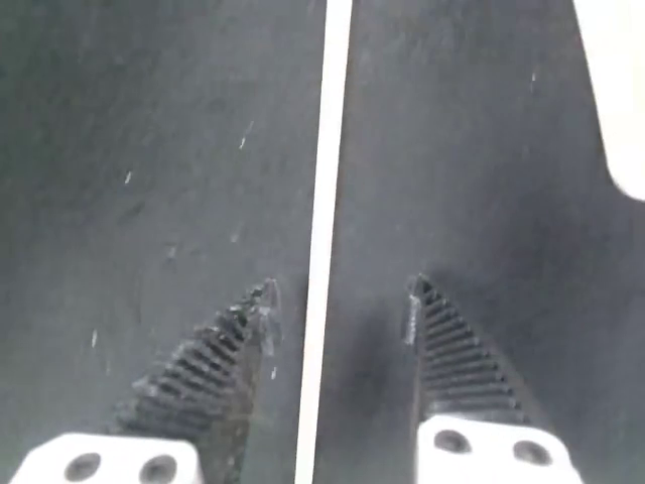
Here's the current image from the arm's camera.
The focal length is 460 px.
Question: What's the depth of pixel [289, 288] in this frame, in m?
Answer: 0.140 m

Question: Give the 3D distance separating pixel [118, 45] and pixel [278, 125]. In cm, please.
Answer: 4.5 cm

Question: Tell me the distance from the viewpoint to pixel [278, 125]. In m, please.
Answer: 0.128 m

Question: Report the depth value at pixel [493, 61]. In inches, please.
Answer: 5.1 in

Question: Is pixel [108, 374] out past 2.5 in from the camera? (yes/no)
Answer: yes

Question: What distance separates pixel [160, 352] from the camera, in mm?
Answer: 141 mm

